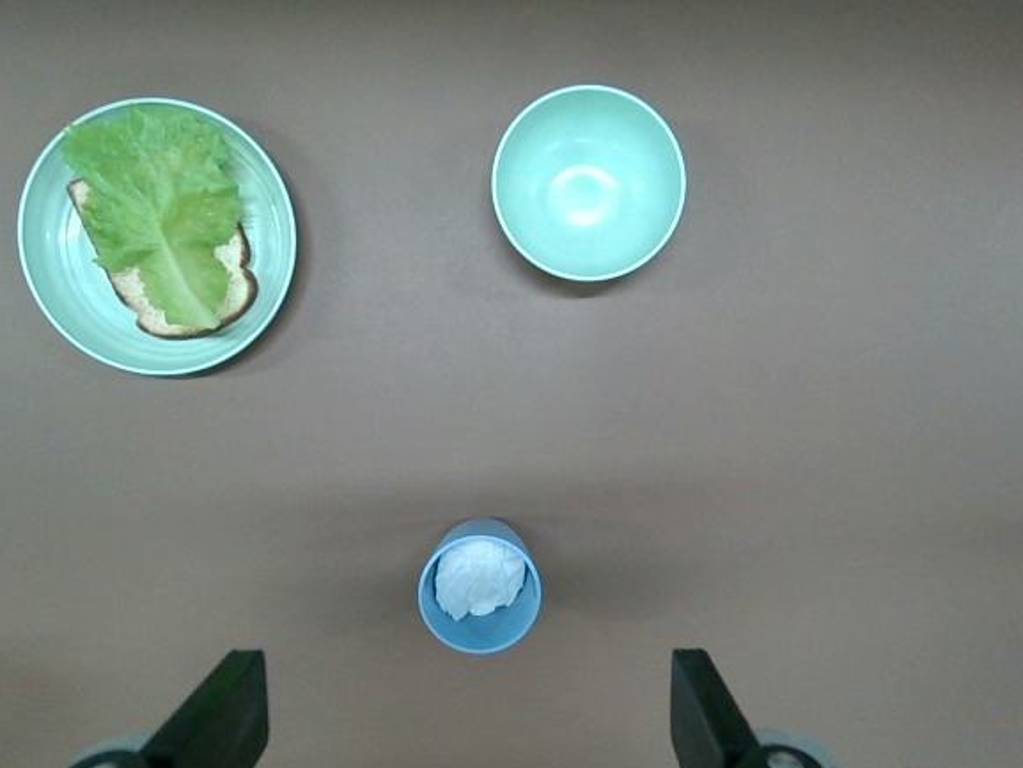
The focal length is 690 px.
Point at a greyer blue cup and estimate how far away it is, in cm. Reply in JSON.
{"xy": [476, 635], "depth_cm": 47.7}
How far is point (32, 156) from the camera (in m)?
0.51
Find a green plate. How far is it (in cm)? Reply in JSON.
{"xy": [73, 291], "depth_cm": 50.4}
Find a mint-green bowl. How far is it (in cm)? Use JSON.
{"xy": [589, 171], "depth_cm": 51.3}
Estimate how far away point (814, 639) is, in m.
0.56
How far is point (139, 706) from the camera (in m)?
0.54
